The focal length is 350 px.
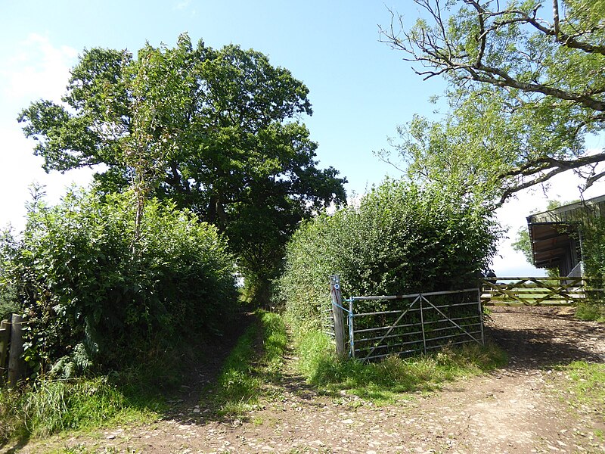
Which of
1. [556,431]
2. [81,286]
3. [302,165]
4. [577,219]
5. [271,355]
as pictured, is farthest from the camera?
[302,165]

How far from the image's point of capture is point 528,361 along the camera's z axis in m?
8.27

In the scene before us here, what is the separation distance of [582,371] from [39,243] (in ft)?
34.4

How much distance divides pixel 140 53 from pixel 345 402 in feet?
28.3

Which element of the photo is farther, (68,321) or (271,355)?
(271,355)

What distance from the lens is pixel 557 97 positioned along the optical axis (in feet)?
38.9

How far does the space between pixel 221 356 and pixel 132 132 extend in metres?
6.20

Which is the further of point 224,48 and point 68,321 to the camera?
point 224,48

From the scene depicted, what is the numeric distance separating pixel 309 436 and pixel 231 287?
8.37 m

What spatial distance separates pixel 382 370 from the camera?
6.89 metres

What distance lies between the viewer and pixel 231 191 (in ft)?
68.6

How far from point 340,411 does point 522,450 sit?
8.01 feet

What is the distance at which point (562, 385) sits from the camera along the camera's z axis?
6543 millimetres

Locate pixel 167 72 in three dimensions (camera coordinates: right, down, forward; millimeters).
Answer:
(-3125, -3580, 8094)

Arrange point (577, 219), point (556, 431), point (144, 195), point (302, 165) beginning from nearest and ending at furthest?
1. point (556, 431)
2. point (144, 195)
3. point (577, 219)
4. point (302, 165)

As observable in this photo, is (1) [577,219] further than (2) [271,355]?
Yes

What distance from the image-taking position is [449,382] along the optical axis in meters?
6.79

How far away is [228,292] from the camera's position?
1198 cm

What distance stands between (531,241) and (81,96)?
25165 mm

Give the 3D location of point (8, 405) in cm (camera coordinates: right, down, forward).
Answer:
(-401, 244, 477)

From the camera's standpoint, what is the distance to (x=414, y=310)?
801 cm

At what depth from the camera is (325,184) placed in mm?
20500

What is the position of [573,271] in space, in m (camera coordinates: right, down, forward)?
(13.65, 2.23, 17.61)
